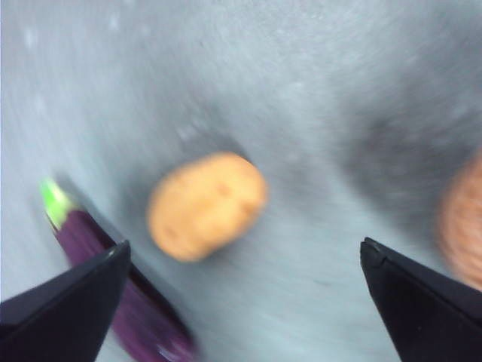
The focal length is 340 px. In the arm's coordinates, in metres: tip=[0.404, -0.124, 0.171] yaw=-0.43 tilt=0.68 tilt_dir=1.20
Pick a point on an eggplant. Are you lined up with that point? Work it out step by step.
Eggplant: at (141, 315)
Going straight down, the gripper lands at: (257, 274)
Gap right in the image ≈ -0.080 m
Gap up in the image ≈ -0.029 m
Image right, in the arm's axes = (cos(yaw), sin(yaw)) = (cos(-0.43), sin(-0.43)) = (0.909, -0.417)
Image up, in the arm's axes = (-sin(yaw), cos(yaw)) = (0.417, 0.909)
Move = gap right * image right + gap up * image up = -0.080 * (0.909, -0.417) + (-0.029) * (0.417, 0.909) = (-0.085, 0.007) m
Target = tip + move = (0.404, -0.124) + (-0.085, 0.007) = (0.319, -0.117) m
Length of the move = sqrt((-0.085)^2 + 0.007^2) = 0.085 m
Lined up (within 0.02 m)? 0.085 >= 0.02, so no
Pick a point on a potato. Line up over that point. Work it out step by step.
Potato: at (205, 206)
Going straight down, the gripper lands at: (257, 274)
Gap right in the image ≈ -0.034 m
Gap up in the image ≈ 0.043 m
Image right, in the arm's axes = (cos(yaw), sin(yaw)) = (cos(-0.43), sin(-0.43)) = (0.909, -0.417)
Image up, in the arm's axes = (-sin(yaw), cos(yaw)) = (0.417, 0.909)
Move = gap right * image right + gap up * image up = -0.034 * (0.909, -0.417) + 0.043 * (0.417, 0.909) = (-0.013, 0.053) m
Target = tip + move = (0.404, -0.124) + (-0.013, 0.053) = (0.391, -0.071) m
Length of the move = sqrt((-0.013)^2 + 0.053^2) = 0.055 m
Lined up already (within 0.02 m)? 0.055 >= 0.02, so no
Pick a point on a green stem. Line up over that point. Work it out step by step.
Green stem: at (53, 197)
Going straight down, the gripper lands at: (257, 274)
Gap right in the image ≈ -0.159 m
Gap up in the image ≈ 0.058 m
Image right, in the arm's axes = (cos(yaw), sin(yaw)) = (cos(-0.43), sin(-0.43)) = (0.909, -0.417)
Image up, in the arm's axes = (-sin(yaw), cos(yaw)) = (0.417, 0.909)
Move = gap right * image right + gap up * image up = -0.159 * (0.909, -0.417) + 0.058 * (0.417, 0.909) = (-0.120, 0.119) m
Target = tip + move = (0.404, -0.124) + (-0.120, 0.119) = (0.284, -0.005) m
Length of the move = sqrt((-0.120)^2 + 0.119^2) = 0.169 m
Lined up already (within 0.02 m)? 0.169 >= 0.02, so no
